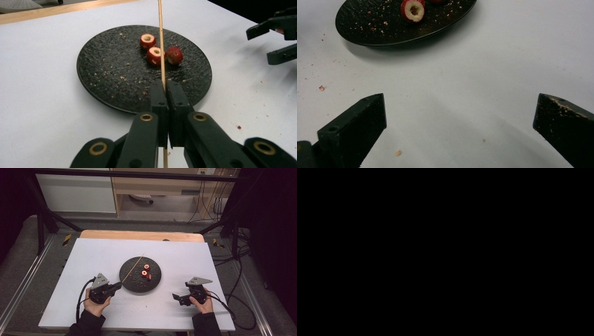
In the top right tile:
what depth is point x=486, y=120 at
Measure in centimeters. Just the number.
12.7

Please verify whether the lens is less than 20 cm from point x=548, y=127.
yes

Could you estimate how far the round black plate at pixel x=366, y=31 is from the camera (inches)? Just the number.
7.8

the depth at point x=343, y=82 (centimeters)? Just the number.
17.3

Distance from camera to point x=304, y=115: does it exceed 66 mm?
yes

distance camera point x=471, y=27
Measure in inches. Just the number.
7.8

